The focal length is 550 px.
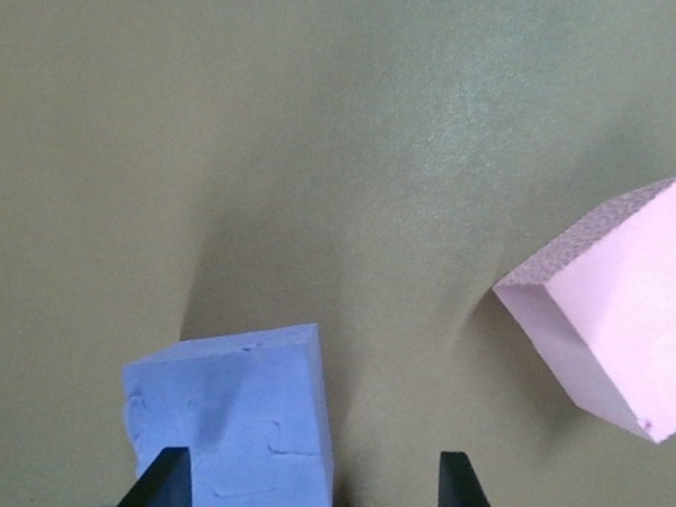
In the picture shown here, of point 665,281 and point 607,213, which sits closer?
point 665,281

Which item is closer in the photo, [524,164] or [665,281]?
[665,281]

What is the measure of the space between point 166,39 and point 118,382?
0.15 meters

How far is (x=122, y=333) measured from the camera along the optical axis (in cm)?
23.1

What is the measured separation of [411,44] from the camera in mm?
236

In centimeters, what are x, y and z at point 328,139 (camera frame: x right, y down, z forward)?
(-0.4, -4.8, 23.4)

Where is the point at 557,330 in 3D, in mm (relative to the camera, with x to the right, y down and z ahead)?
(76, 26, 186)

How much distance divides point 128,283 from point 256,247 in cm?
5.6

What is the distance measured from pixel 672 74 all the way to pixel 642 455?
0.16m

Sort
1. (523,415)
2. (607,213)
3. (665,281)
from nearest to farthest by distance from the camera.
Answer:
(665,281) → (607,213) → (523,415)

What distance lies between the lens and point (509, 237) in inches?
9.12

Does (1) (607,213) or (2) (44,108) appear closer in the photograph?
(1) (607,213)

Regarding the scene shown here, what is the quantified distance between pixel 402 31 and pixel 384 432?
0.556 ft

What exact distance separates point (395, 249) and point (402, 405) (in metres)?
0.07

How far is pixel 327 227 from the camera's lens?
233mm

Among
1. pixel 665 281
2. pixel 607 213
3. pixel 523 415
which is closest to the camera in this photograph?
pixel 665 281

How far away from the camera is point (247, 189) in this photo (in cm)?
23.4

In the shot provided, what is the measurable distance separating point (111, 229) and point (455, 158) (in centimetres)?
14.8

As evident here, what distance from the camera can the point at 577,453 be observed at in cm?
22.7

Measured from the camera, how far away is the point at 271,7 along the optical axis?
23.7 cm

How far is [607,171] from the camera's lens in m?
0.23

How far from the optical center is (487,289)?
0.758 feet

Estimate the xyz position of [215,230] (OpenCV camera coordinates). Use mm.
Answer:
(-51, -9, 233)
